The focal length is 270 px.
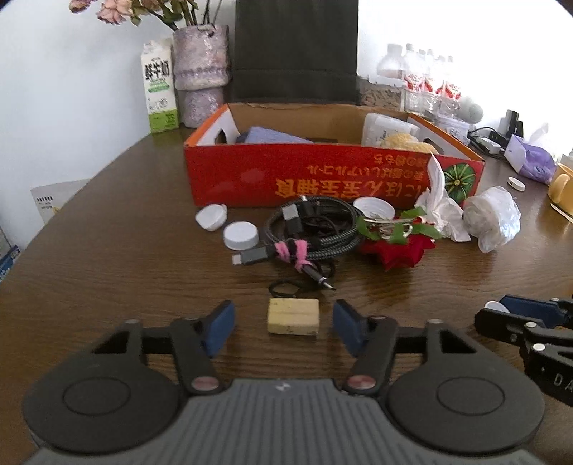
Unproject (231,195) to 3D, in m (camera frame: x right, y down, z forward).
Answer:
(-0.053, -0.045, 0.263)

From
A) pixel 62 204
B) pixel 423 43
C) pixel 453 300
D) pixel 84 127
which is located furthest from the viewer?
pixel 62 204

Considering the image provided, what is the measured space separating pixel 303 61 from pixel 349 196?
374 millimetres

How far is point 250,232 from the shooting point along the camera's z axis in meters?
0.23

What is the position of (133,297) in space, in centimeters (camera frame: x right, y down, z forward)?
(-11.8, 4.6, 18.3)

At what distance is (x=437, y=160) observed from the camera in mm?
232

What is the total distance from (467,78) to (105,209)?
0.87 m

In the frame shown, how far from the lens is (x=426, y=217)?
0.730ft

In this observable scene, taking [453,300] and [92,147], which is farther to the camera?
[92,147]

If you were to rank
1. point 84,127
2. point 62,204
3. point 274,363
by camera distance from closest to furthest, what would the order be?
1. point 274,363
2. point 84,127
3. point 62,204

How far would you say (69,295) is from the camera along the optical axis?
17.8 centimetres

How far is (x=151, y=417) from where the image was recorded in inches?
1.68

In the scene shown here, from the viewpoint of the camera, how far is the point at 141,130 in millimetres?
651

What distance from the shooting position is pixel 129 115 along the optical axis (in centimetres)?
61.9

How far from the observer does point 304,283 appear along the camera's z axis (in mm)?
194

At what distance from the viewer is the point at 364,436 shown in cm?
4.0

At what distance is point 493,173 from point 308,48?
0.45m

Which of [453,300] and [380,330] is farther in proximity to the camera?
[453,300]

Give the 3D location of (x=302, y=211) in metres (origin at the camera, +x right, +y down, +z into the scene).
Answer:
(0.016, -0.025, 0.234)

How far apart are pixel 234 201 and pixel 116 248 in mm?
131

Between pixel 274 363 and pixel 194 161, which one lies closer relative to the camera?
pixel 274 363

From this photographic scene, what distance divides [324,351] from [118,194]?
32.8 centimetres

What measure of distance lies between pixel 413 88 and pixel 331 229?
52.7cm
